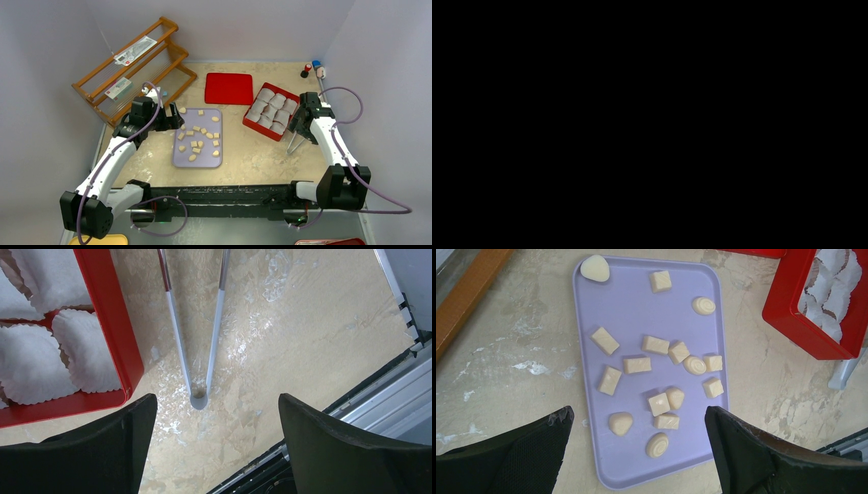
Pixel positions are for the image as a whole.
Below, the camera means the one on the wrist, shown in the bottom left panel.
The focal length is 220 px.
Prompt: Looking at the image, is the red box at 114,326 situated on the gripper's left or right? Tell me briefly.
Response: Relative to the end effector, the red box at 114,326 falls on the left.

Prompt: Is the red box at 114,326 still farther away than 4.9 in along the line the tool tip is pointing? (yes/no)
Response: No.

